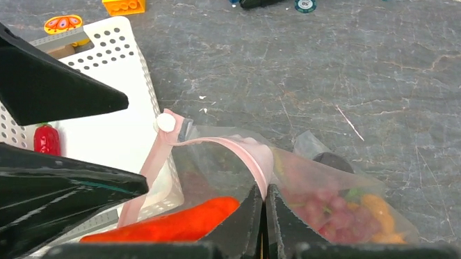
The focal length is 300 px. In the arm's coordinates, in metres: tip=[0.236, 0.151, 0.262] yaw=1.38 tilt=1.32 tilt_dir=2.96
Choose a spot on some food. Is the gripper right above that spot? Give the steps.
Food: pixel (46, 138)
Spot straight below the gripper: (274, 252)
Offset right in the image ≈ -0.323 m
Offset up in the image ≈ 0.153 m
Image right, in the arm's axes = (cos(yaw), sin(yaw)) = (cos(1.38), sin(1.38)) = (0.190, 0.982)
Image up, in the arm's axes = (-sin(yaw), cos(yaw)) = (-0.982, 0.190)
Move = offset right × image right + offset up × image up = -0.323 × (0.190, 0.982) + 0.153 × (-0.982, 0.190) = (-0.212, -0.288) m
New position = tip + move = (0.236, 0.151) + (-0.212, -0.288) = (0.024, -0.137) m
Distance to move = √((-0.212)² + (-0.288)²) = 0.358 m
Lined up (within 0.02 m)? 0.358 ≥ 0.02, so no
